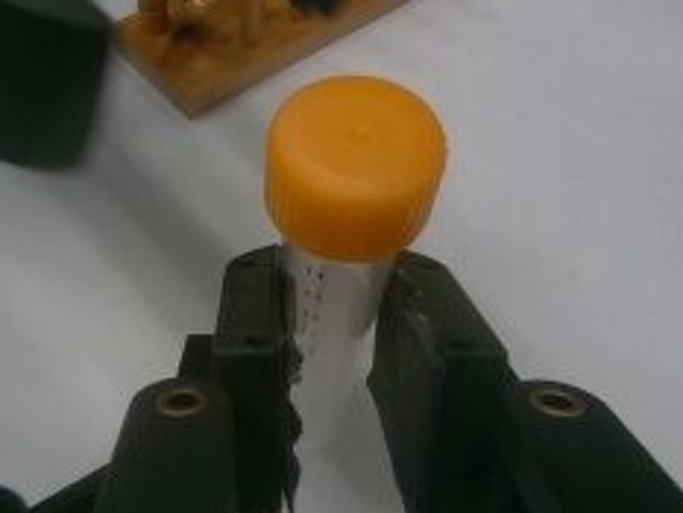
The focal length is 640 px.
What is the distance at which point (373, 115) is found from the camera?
0.06m

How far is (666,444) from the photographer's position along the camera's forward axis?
219 millimetres

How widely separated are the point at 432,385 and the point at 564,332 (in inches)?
7.09

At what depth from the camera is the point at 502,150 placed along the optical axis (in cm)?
29.3

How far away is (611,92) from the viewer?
321 mm

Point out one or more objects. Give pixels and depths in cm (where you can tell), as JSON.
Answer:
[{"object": "orange cap", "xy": [356, 168], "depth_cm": 6.1}, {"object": "wooden rack", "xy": [309, 19]}]

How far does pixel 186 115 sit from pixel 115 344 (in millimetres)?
118

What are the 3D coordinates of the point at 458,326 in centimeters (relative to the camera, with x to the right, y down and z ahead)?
(1.4, 0.8, 7.8)

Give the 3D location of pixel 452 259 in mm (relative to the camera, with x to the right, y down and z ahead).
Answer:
(43, 1, 257)

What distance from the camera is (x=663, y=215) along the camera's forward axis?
10.95 inches

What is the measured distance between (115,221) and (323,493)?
135mm

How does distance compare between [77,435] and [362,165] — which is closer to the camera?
[362,165]

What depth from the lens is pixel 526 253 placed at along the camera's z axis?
0.854ft

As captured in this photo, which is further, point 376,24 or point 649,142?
point 376,24

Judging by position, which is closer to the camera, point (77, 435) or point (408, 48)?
point (77, 435)

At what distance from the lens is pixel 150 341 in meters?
0.22

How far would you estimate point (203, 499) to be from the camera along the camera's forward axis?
0.181 ft
